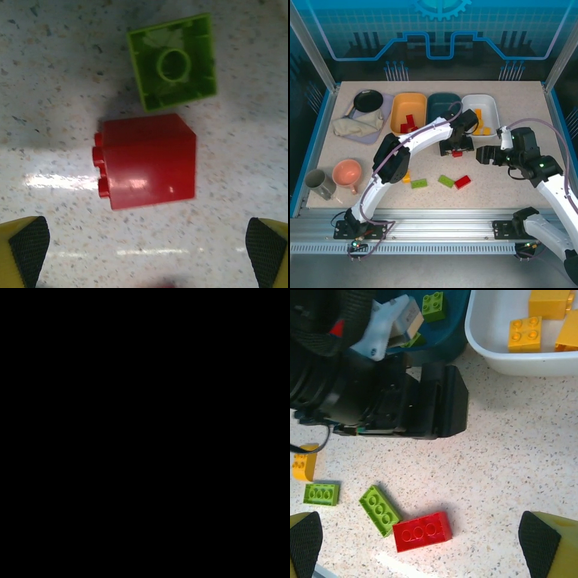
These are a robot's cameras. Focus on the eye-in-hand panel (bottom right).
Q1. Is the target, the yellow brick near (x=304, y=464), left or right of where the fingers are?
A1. Left

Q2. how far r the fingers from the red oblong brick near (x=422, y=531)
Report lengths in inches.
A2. 7.4 inches

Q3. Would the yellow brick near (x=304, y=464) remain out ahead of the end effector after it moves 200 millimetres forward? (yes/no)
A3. Yes

